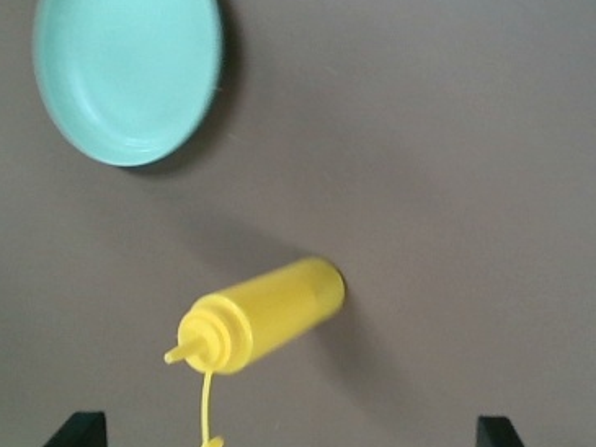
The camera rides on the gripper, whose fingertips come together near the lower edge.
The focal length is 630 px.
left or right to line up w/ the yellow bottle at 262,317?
Left.
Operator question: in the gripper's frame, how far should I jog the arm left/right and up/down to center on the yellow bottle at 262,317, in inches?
Left: 1.3 in; down: 1.4 in.
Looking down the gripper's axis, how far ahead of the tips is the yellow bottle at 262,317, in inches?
8.5 in.
